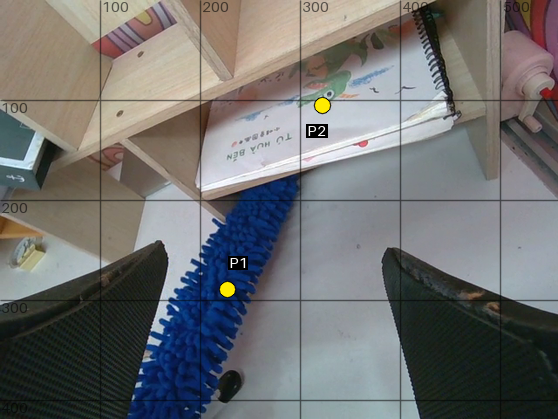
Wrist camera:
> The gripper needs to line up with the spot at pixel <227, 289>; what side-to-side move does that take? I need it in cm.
left: 5.4
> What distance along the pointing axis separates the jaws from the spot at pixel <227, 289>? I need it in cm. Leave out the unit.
9.5
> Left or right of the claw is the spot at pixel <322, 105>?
right
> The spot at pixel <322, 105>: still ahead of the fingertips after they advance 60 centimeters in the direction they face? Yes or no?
No.
